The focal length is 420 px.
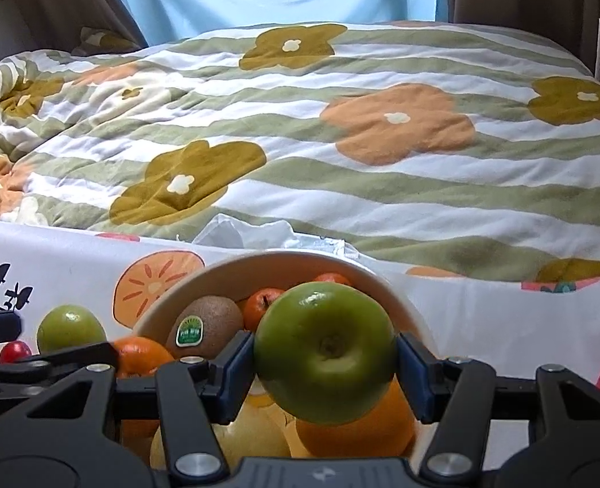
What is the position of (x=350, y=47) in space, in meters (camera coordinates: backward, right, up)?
(-0.992, 0.123, 0.492)

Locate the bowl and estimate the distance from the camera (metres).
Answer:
(397, 300), 0.255 metres

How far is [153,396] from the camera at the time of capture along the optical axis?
0.087m

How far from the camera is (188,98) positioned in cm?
99.7

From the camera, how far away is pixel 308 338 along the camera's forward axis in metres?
0.121

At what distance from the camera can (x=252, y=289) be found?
0.990 ft

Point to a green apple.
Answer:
(325,352)

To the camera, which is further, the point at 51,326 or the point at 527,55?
the point at 527,55

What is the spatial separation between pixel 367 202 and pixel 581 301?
408 millimetres

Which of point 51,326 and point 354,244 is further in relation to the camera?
point 354,244

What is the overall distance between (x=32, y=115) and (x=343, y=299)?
1296 mm

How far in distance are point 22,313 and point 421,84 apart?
82.1 centimetres

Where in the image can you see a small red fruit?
(14, 350)

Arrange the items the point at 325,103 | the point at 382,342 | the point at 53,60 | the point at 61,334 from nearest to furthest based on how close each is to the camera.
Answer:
the point at 382,342, the point at 61,334, the point at 325,103, the point at 53,60

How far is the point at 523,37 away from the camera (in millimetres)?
972

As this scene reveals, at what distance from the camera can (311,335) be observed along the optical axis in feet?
0.398

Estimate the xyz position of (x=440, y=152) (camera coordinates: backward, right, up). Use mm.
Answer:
(-690, 238, 157)

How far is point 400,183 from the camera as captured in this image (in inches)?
25.68

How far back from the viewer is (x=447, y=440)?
0.209 ft

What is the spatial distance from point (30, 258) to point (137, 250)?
5.73 inches
